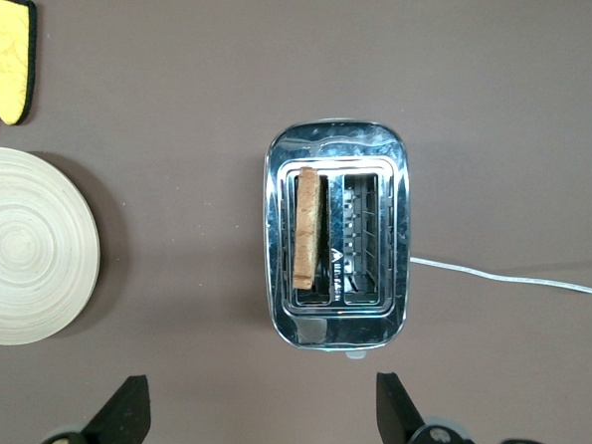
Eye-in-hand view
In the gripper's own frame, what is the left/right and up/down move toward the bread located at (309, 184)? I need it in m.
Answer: Move 0.033 meters to the right and 0.089 meters up.
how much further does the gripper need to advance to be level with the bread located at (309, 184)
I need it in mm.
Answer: Around 224 millimeters to go.
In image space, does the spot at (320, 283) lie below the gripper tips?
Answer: No.
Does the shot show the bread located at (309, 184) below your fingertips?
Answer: No.
